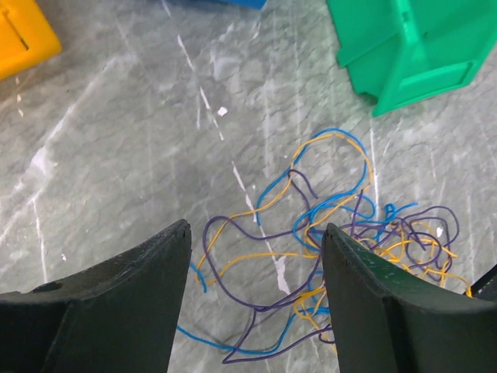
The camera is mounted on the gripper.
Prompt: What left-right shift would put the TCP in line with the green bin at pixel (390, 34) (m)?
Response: 0.089 meters to the right

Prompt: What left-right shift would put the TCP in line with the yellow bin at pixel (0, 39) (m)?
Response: 0.128 meters to the left

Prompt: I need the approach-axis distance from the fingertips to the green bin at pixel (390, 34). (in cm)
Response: 15.1 centimeters

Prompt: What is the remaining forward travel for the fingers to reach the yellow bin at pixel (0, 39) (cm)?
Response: 7.8 centimeters

